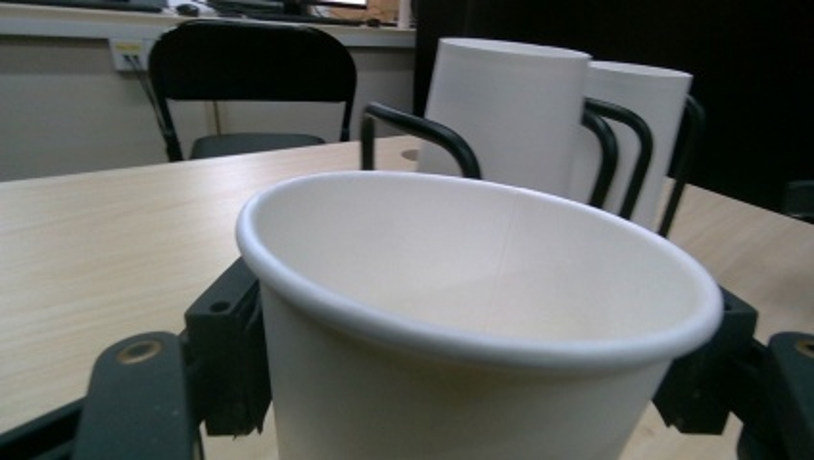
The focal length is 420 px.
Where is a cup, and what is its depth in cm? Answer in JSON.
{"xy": [484, 313], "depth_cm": 10.3}
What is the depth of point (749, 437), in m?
0.068
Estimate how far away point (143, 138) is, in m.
1.245
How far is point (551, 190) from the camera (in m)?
0.151
